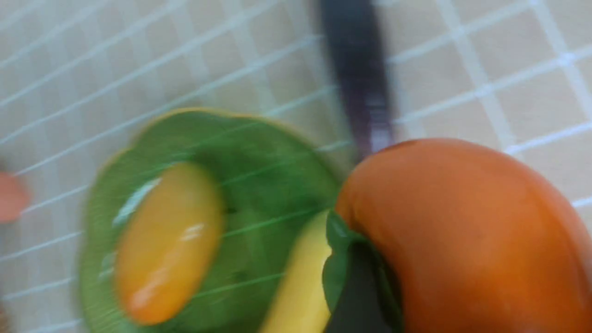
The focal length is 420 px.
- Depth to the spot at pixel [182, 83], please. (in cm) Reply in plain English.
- It's about 37.6 cm away.
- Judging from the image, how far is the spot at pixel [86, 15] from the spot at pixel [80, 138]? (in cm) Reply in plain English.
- Roughly 12.7 cm.
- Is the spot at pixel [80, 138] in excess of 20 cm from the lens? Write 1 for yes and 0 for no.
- 1
